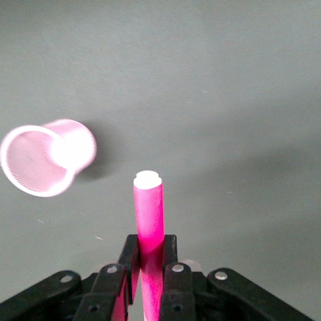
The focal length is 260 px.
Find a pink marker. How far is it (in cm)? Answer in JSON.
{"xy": [149, 217], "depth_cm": 14.0}
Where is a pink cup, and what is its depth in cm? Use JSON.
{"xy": [46, 159], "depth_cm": 40.5}
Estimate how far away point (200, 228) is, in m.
0.434
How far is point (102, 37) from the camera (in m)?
0.358
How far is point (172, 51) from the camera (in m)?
0.358
